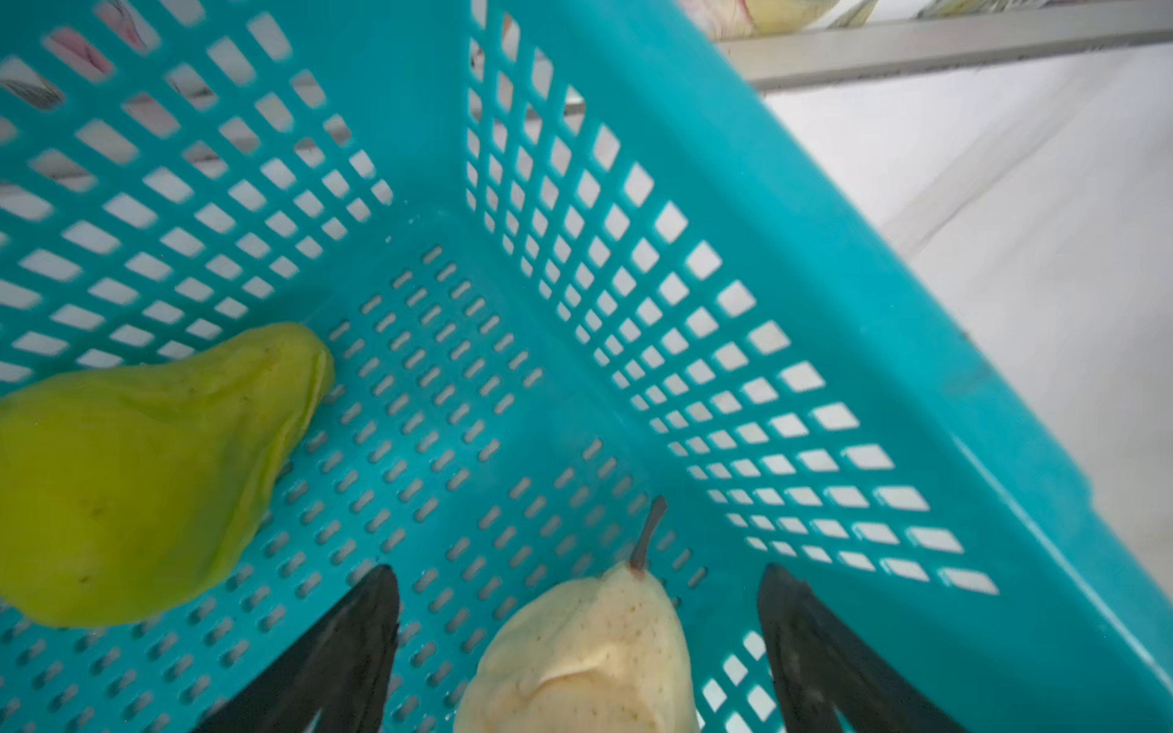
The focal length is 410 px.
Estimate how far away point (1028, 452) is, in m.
0.07
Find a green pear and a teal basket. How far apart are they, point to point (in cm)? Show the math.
Green pear: pixel (144, 456), depth ≈ 9.8 cm
Teal basket: pixel (605, 301), depth ≈ 12.8 cm
Gap in the image plane ≈ 11.8 cm
Depth gap = 12.8 - 9.8 = 3.0 cm
Distance = sqrt(gap in the image plane^2 + depth gap^2) = sqrt(11.8^2 + 3.0^2) = 12.2 cm
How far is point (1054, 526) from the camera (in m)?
0.07
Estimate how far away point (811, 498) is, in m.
0.11
